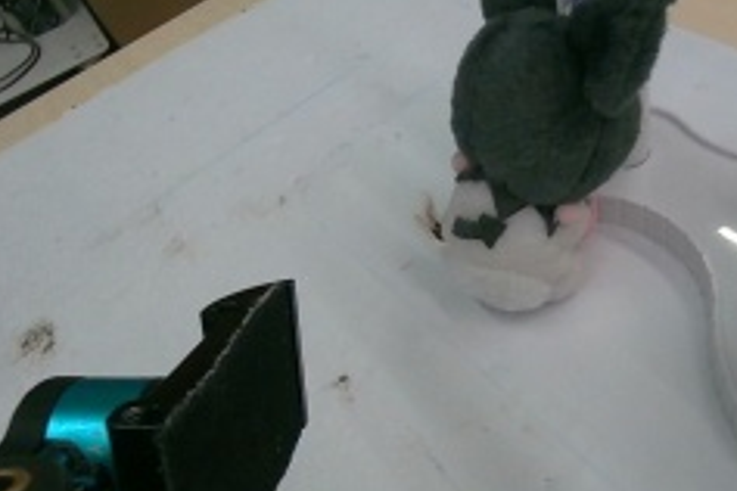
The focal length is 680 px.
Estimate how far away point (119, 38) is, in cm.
166.1
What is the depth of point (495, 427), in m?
0.23
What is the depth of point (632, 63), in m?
0.18
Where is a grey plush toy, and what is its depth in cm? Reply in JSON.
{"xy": [558, 66], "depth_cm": 19.5}
